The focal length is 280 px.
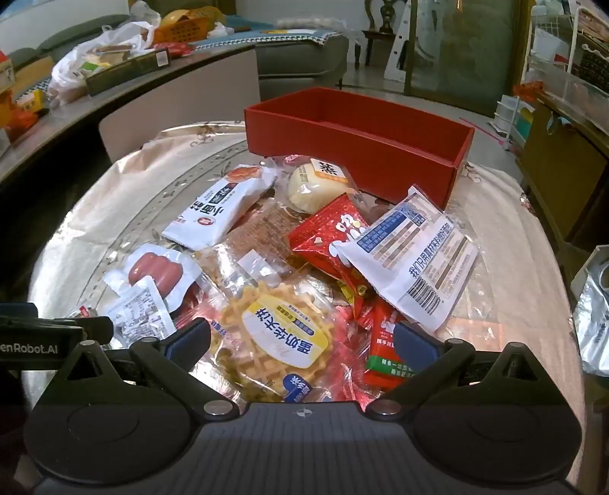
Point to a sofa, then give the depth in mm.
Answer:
(301, 50), 731 mm

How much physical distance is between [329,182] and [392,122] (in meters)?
0.24

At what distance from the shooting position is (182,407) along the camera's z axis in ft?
0.17

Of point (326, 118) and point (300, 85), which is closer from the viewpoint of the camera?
point (326, 118)

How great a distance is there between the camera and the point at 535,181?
60.3cm

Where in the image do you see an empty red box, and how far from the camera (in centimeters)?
(362, 141), 27.3 centimeters

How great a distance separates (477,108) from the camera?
4.686 feet

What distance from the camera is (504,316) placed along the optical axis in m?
0.20

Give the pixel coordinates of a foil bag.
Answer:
(594, 320)

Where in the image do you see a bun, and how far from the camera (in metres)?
(312, 187), 0.244 metres

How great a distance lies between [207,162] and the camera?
37.5 cm

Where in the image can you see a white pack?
(415,259)

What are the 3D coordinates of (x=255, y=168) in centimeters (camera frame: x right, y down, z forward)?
(-5.4, -10.0, 30.6)

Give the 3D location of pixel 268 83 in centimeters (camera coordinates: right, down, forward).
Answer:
(-11.9, -59.8, 83.8)

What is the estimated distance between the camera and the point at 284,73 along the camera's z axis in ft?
2.65

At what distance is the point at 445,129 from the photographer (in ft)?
1.15

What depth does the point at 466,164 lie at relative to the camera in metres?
0.38

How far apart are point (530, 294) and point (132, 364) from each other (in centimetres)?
31.3

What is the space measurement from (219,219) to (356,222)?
0.414 ft

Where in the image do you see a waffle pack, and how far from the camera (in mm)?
[278,335], 173 mm

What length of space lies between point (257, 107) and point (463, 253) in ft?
1.05

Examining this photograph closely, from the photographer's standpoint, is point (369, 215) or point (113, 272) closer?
point (113, 272)

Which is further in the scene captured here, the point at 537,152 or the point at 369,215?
the point at 537,152
